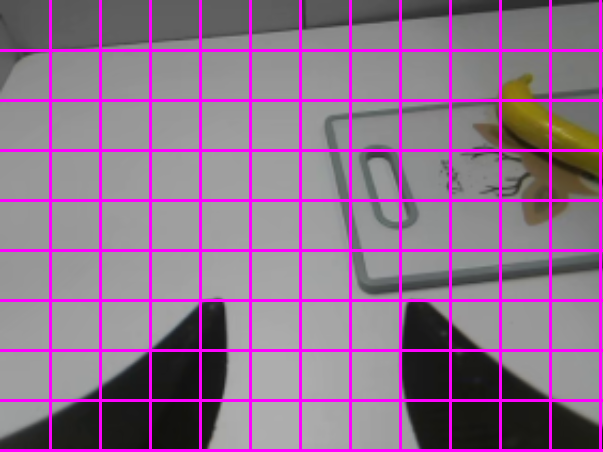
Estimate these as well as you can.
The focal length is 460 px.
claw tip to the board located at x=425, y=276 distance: 284 mm
